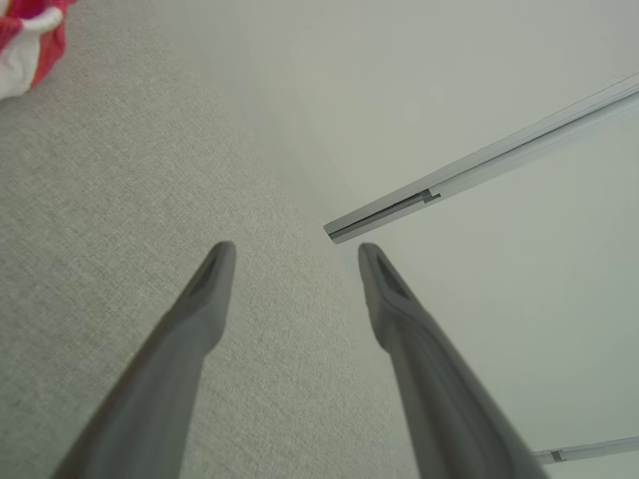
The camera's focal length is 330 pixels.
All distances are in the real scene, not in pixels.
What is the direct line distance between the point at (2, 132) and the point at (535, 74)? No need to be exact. 72 centimetres
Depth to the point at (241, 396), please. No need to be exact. 20 centimetres
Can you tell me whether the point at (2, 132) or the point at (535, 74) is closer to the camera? the point at (2, 132)
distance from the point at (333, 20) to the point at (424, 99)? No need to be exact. 22 centimetres
